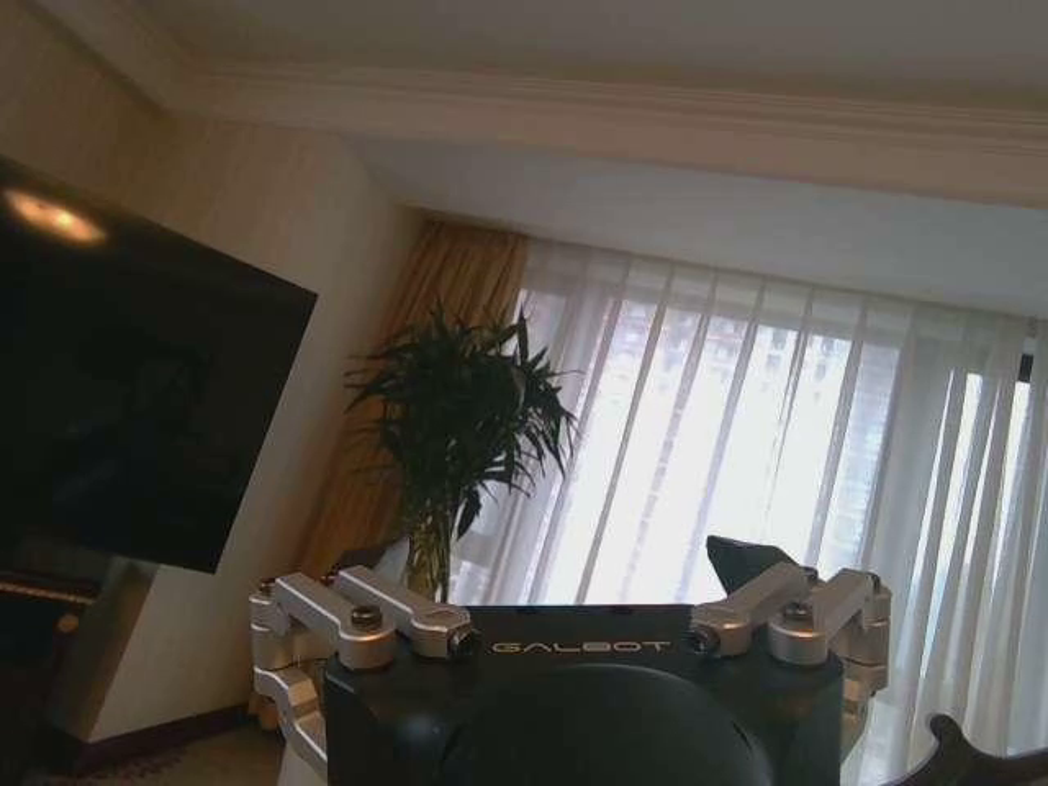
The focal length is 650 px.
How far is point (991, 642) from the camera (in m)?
2.12
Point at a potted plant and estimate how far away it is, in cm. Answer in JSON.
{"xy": [460, 426], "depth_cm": 193.1}
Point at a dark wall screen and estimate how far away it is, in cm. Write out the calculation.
Pixel: (133, 395)
Endpoints: (43, 539), (160, 226)
Apparent size = √((160 − 43)² + (539 − 226)²) = 334 px
Physical size ≈ 88.9 cm
Distance from the camera = focal length × physical size ÷ apparent size = 650 × 88.9 ÷ 334 = 173.0 cm
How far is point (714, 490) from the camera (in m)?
2.47
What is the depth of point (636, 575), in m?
2.46
